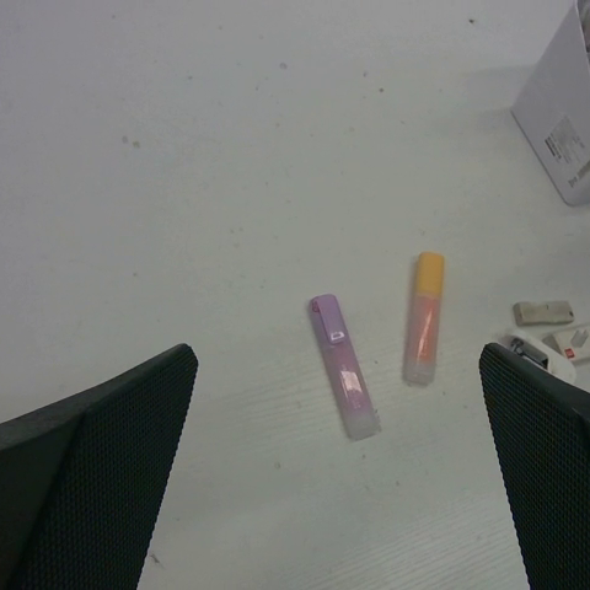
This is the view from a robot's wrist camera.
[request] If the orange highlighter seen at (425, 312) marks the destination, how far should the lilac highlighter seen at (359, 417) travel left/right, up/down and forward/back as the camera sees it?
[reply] 0.056 m right, 0.079 m up, 0.038 m forward
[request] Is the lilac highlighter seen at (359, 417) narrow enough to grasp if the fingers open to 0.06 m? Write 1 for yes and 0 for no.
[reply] 1
